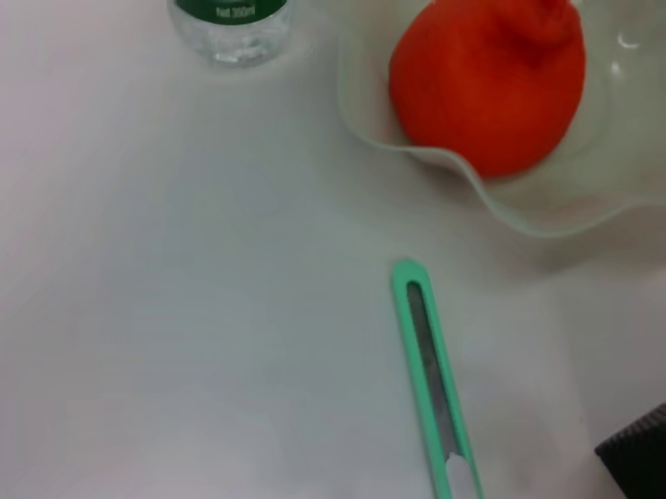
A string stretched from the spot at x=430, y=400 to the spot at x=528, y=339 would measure 0.05 m.
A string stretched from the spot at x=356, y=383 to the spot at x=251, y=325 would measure 0.05 m.
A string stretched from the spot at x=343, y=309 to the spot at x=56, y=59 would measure 0.18 m.
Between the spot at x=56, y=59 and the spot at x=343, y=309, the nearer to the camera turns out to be the spot at x=343, y=309.
